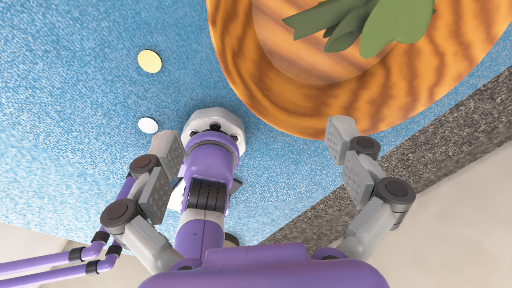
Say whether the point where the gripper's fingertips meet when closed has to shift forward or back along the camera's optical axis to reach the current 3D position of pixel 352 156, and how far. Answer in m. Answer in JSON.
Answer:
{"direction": "back", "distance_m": 0.031}

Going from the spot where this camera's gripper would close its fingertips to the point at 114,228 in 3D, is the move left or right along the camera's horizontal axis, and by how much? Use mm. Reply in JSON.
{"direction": "left", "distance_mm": 49}

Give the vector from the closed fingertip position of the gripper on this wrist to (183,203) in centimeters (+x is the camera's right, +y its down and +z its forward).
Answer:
(-11.5, 10.1, 23.5)

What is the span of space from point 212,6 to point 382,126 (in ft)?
1.14

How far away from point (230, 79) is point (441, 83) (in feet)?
1.16

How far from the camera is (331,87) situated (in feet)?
1.58

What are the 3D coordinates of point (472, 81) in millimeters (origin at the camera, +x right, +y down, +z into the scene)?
(490, -141, 515)

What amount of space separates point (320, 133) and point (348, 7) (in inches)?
8.03

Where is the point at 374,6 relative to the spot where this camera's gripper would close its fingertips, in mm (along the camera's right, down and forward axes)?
(164, -184, 182)

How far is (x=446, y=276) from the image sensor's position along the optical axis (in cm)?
158.5

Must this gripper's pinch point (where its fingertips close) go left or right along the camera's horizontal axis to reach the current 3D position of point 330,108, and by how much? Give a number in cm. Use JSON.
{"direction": "right", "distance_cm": 15.3}

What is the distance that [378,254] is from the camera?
2.00 m

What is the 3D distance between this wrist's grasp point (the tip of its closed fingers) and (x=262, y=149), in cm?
47.5

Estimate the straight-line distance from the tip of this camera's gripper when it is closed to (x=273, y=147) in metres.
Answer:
0.47

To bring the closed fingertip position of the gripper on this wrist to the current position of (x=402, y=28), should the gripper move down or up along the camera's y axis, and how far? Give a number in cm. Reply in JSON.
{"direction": "up", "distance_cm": 15.8}

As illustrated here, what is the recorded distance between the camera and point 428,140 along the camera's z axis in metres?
1.61

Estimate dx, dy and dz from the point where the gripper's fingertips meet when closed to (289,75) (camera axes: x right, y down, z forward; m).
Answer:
(0.071, -0.136, 0.339)

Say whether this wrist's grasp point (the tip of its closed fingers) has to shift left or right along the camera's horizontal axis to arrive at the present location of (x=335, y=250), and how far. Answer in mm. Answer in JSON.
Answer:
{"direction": "right", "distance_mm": 25}

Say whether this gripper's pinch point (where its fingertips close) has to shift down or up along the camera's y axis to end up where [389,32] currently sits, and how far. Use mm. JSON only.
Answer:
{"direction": "up", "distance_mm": 154}

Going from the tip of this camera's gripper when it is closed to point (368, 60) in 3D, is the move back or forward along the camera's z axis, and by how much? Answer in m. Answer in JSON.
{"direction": "forward", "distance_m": 0.329}
